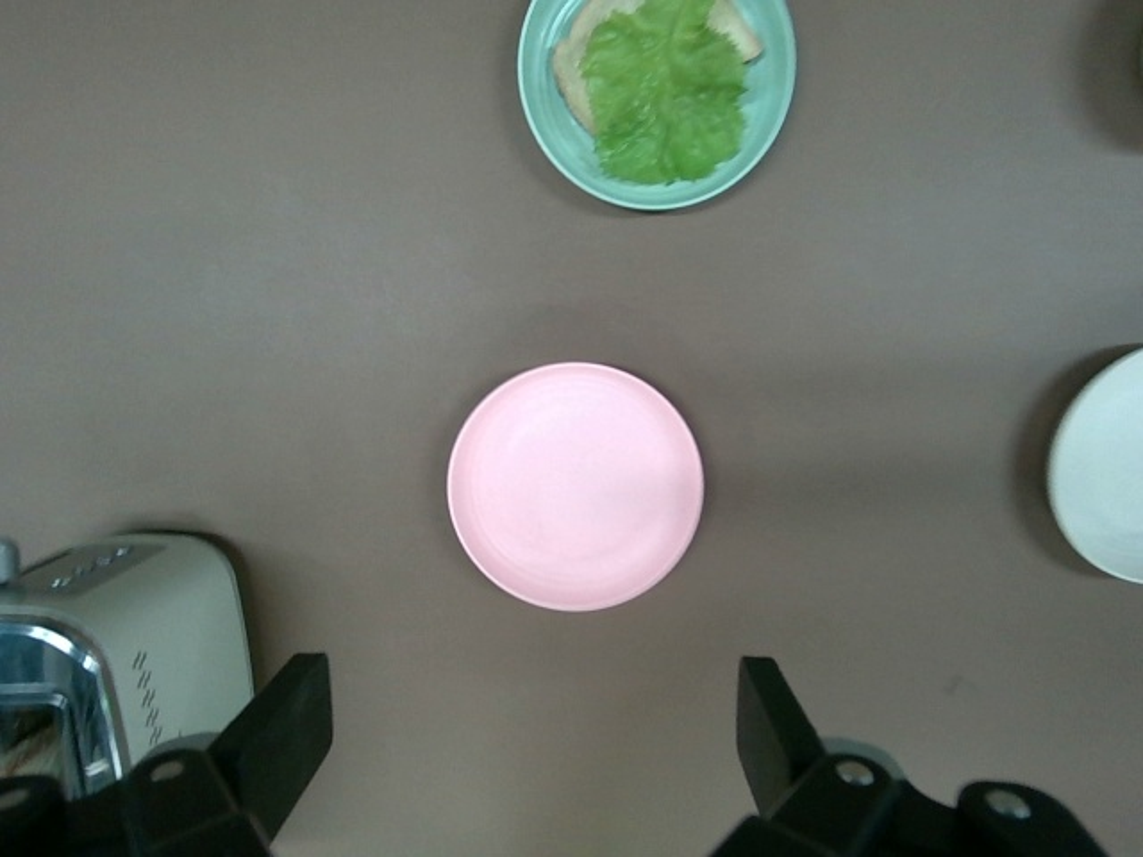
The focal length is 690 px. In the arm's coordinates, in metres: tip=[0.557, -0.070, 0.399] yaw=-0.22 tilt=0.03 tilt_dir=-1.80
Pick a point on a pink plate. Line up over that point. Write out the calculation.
Pink plate: pixel (575, 486)
Going straight down, the gripper lands at: (564, 454)
Offset right in the image ~ 0.008 m
Offset up in the image ~ -0.027 m
Image right, in the arm's axes = (cos(yaw), sin(yaw)) = (cos(-0.22), sin(-0.22)) = (0.976, -0.218)
Image up, in the arm's axes = (-sin(yaw), cos(yaw)) = (0.218, 0.976)
Move = offset right * image right + offset up * image up = 0.008 * (0.976, -0.218) + (-0.027) * (0.218, 0.976) = (0.002, -0.028) m
Goal = tip + move = (0.557, -0.070) + (0.002, -0.028) = (0.559, -0.098) m
Length of the move = sqrt(0.002**2 + (-0.028)**2) = 0.028 m
Lined up before the move (within 0.02 m)? 0.028 >= 0.02, so no
